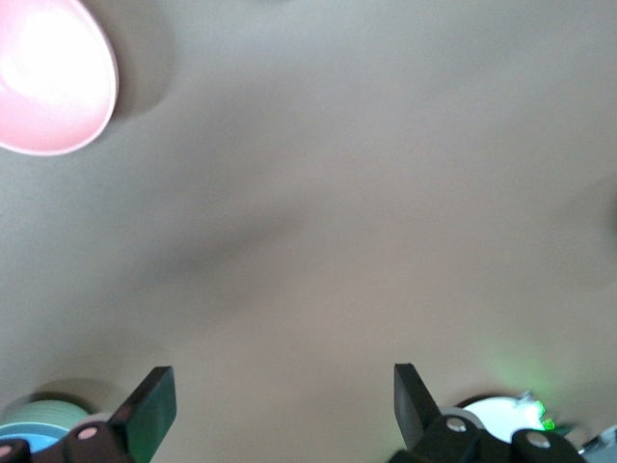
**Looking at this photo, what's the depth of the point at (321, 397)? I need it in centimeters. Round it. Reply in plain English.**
The point at (321, 397) has a depth from the camera of 56 centimeters.

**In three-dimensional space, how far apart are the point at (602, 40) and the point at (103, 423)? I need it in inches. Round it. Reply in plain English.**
The straight-line distance between the point at (602, 40) and the point at (103, 423) is 19 inches.

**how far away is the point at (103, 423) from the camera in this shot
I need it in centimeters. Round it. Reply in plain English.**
The point at (103, 423) sits 11 centimeters from the camera.

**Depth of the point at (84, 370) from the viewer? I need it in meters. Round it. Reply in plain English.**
The camera sees the point at (84, 370) at a depth of 0.49 meters.

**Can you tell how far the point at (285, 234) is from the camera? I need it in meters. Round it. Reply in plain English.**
The estimated depth of the point at (285, 234) from the camera is 0.42 meters.

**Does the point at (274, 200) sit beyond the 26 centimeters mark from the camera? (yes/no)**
Yes.

